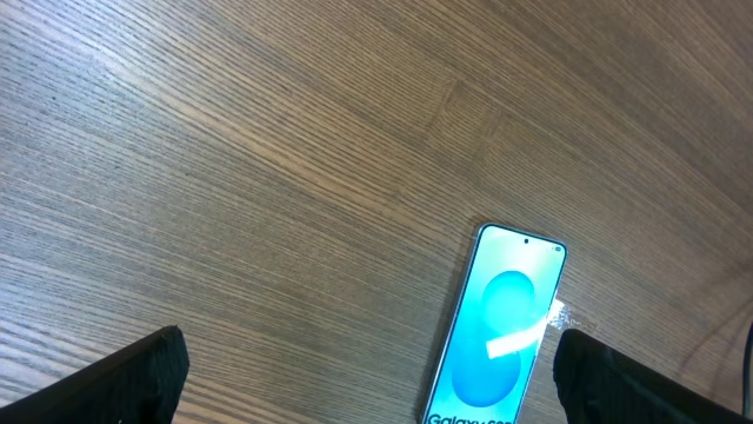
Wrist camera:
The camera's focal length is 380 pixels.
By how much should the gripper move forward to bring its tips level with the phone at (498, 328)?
Along where the gripper points, the separation between its tips and the phone at (498, 328) is 12.1 cm.
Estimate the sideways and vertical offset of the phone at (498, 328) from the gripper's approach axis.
The in-plane displacement from the gripper axis to the phone at (498, 328) amounts to 8.0 cm to the right and 10.6 cm down.
